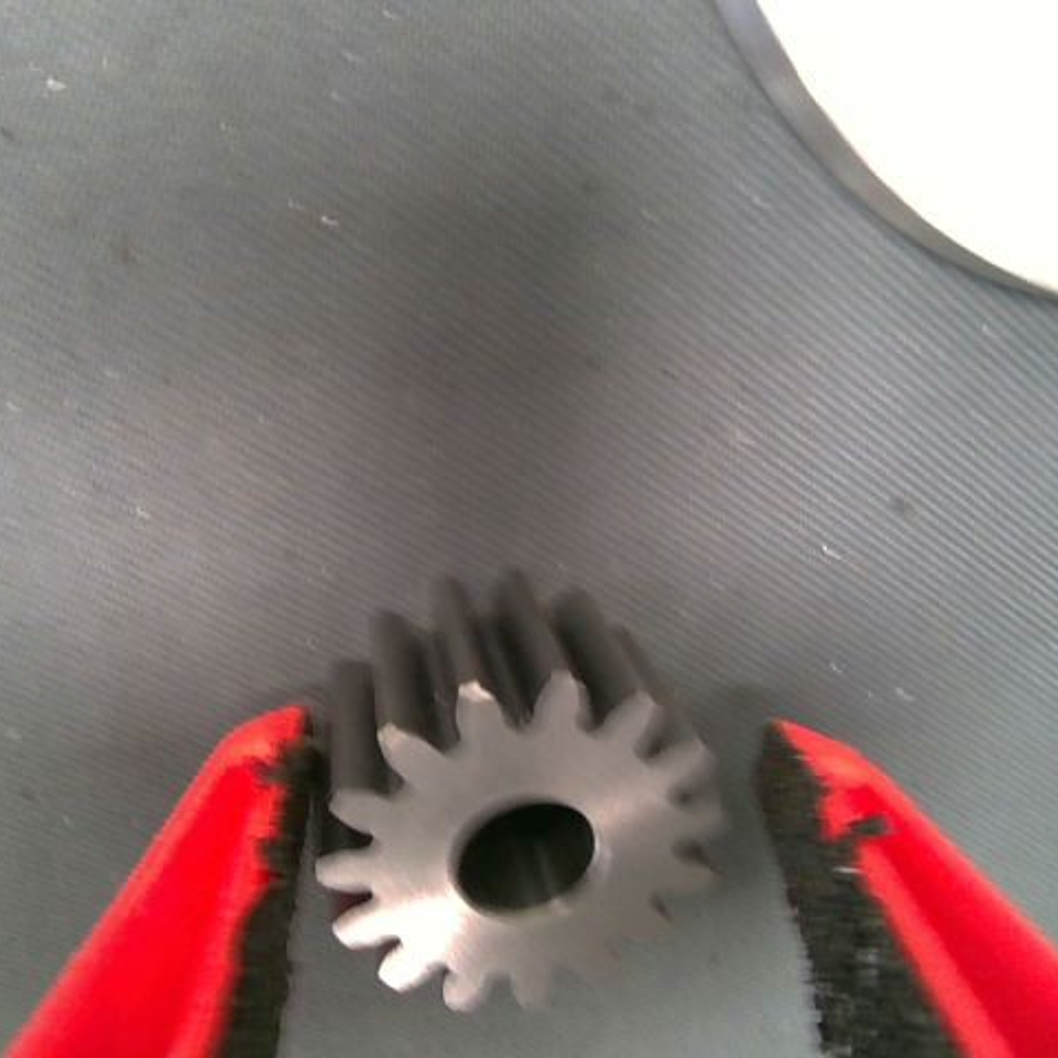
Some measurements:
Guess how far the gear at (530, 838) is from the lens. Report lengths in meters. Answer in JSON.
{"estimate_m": 0.088}
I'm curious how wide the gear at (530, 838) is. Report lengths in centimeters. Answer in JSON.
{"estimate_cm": 3.5}
